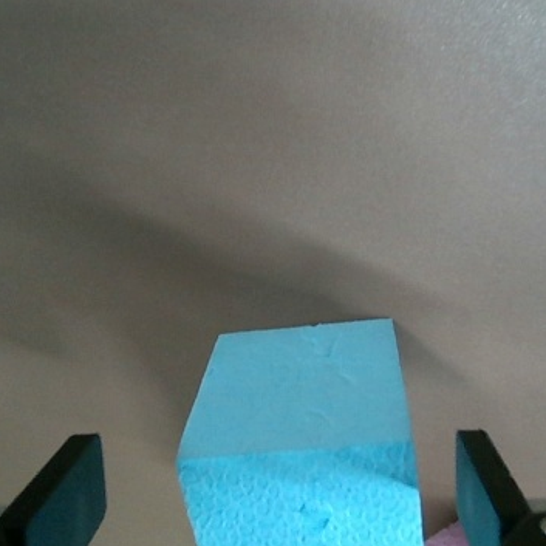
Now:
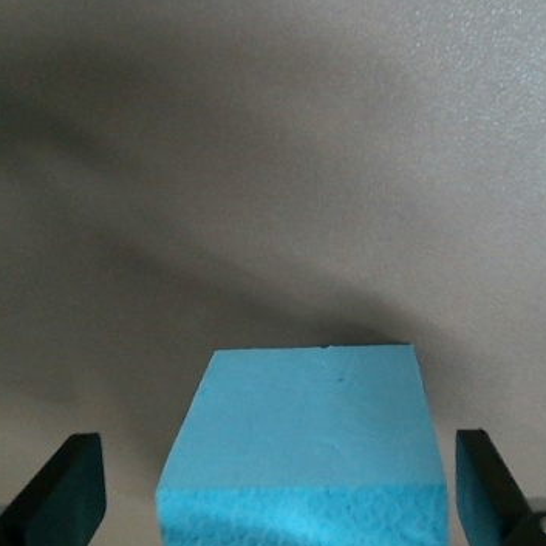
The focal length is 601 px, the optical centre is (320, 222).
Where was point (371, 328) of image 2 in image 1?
[362, 293]
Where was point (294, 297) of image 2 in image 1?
[288, 270]
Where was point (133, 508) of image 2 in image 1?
[159, 469]
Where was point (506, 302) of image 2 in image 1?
[484, 260]
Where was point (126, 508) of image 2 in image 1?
[152, 470]
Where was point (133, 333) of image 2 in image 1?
[143, 313]
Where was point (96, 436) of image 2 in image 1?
on the gripper
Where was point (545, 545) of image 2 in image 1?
on the gripper
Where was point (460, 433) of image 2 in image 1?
on the gripper
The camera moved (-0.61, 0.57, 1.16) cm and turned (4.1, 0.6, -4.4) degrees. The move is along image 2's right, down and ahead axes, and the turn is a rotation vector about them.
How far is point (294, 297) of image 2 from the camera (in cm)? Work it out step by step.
In image 1: (288, 270)
Lens distortion: small
With the camera's turn undone = (288, 270) rotated by (-4.1, -0.6, 4.4) degrees = (276, 311)
Shift in x = 276 - 294 = -18 px
Pixels from centre = 276 - 320 = -44 px
Depth = (focal length × move right - pixels from centre × move ahead) / shift = (601 × (-0.61) - (-44) × 1.16) / (-18) = (-366.61 - (-51.04)) / (-18) = -315.57 / (-18) = 17.5 cm
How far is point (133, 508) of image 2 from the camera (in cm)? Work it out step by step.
In image 1: (159, 469)
Lens distortion: small
With the camera's turn undone = (159, 469) rotated by (-4.1, -0.6, 4.4) degrees = (126, 508)
Shift in x = 126 - 133 = -7 px, too small to triangulate
Estimated depth ≈ 19.1 cm
